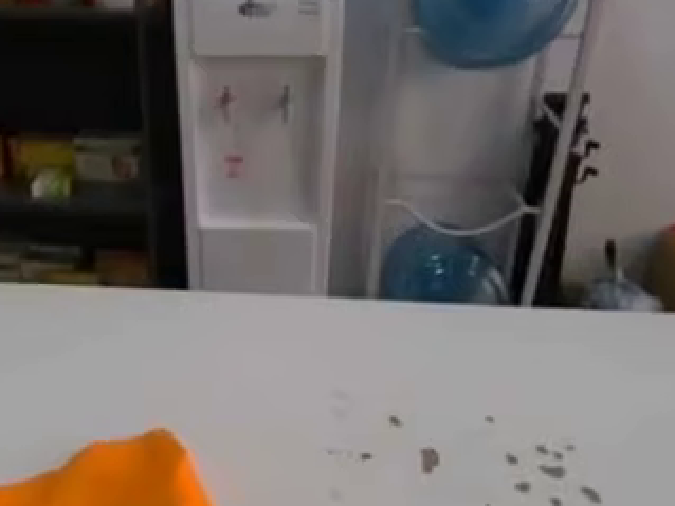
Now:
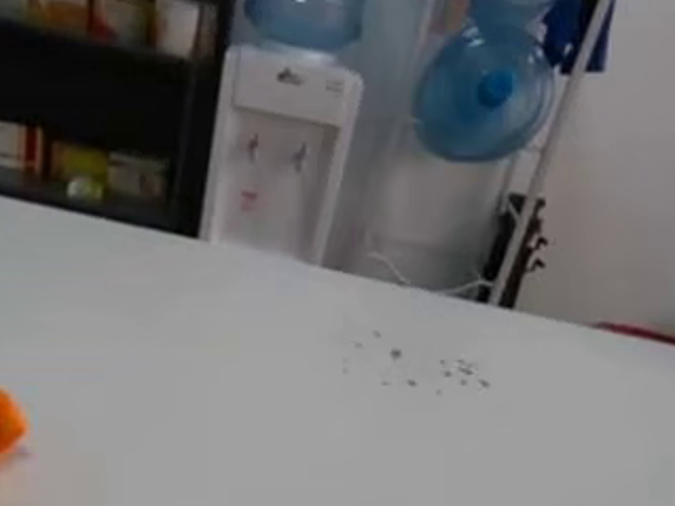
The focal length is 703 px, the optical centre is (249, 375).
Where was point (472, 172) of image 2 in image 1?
[496, 77]
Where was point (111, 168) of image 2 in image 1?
[78, 155]
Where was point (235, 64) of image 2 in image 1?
[187, 6]
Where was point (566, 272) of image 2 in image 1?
[623, 177]
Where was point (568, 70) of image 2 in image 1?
out of view
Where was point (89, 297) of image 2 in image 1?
out of view
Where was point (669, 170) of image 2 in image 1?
out of view
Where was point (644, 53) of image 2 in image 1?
out of view
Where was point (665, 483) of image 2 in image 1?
out of view
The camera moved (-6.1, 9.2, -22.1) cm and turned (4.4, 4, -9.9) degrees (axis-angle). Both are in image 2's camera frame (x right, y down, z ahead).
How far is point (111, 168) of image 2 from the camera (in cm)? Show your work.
Match in image 1: (78, 155)
Lens distortion: small
Without the rotation = (78, 155) rotated by (-4.4, -4, 9.9) degrees = (66, 180)
Parallax in x = 66 − 111 = -45 px
Pixels from centre = 66 − 249 = -183 px
Depth = (focal length × move right − pixels from centre × move ahead) / parallax = (703 × (-6.1) − (-183) × (-22.1)) / (-45) = (-4288.3 − 4044.3) / (-45) = -8332.6 / (-45) = 185.2 cm
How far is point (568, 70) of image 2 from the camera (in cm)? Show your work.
Match in image 1: out of view, so can't triangulate
Depth ≈ 142.5 cm
